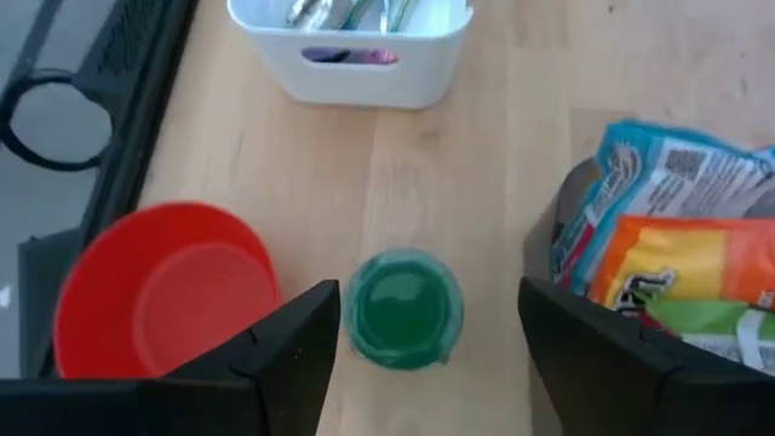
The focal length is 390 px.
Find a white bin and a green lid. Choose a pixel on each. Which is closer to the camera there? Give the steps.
White bin: pixel (407, 84), depth ≈ 25.3 cm
Green lid: pixel (405, 300), depth ≈ 14.2 cm
Compare the depths: 14.2 < 25.3
Answer: green lid
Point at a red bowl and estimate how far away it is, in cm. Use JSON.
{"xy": [171, 285], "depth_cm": 25.1}
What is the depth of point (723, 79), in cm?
28.5
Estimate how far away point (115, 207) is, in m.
0.26
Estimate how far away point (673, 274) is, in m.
0.14
